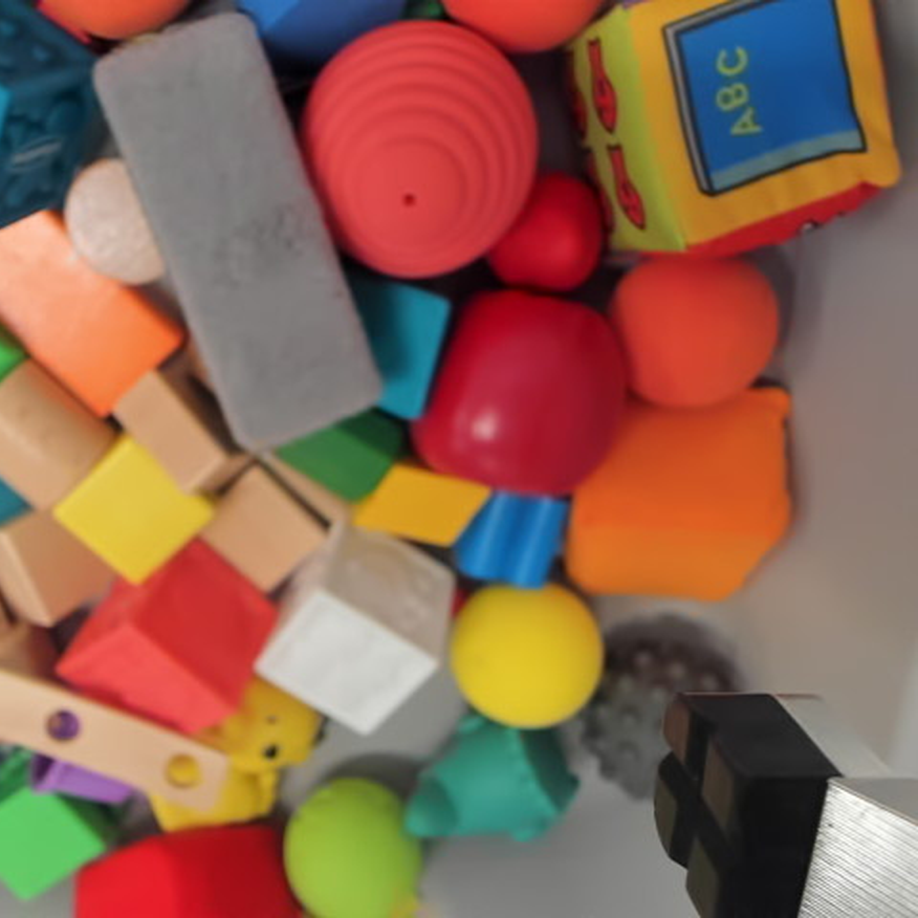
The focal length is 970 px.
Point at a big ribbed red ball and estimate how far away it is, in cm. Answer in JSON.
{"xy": [419, 146], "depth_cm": 29.3}
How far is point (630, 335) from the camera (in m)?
0.35
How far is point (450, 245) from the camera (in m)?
0.31
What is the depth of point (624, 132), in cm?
30.9
